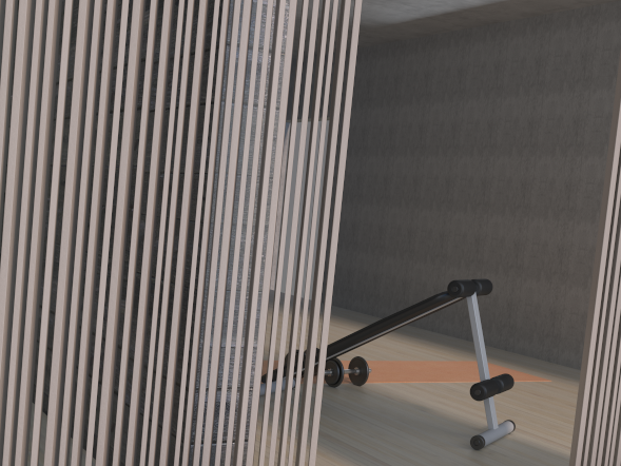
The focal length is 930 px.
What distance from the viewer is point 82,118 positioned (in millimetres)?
2012

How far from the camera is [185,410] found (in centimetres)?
275

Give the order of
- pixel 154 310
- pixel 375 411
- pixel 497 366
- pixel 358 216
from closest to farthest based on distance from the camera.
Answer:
pixel 154 310, pixel 375 411, pixel 497 366, pixel 358 216

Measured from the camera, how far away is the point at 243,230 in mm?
2753

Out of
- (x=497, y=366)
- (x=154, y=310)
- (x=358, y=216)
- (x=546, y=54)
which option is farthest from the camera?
(x=358, y=216)

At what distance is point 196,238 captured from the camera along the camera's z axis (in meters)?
2.13

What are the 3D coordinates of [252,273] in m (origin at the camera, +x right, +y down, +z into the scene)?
(-0.14, 0.10, 2.24)

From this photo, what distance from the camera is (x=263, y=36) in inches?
108

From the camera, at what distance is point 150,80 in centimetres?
206

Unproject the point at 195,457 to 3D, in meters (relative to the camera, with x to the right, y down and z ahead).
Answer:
(-0.27, 0.52, 2.16)

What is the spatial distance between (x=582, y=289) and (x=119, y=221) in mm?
5651

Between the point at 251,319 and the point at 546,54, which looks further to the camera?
the point at 546,54

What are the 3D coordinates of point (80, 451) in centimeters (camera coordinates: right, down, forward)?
(-51, 49, 205)

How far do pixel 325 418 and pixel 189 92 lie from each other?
215 centimetres

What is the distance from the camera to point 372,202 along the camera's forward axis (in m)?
9.63

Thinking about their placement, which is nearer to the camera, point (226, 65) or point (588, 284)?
point (226, 65)

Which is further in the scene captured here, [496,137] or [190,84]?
[496,137]

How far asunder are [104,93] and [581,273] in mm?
5725

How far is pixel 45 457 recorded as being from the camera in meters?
1.99

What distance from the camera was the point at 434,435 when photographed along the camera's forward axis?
4362mm

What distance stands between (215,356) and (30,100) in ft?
2.30

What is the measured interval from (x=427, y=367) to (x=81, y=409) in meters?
4.62

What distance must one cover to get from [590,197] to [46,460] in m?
5.82
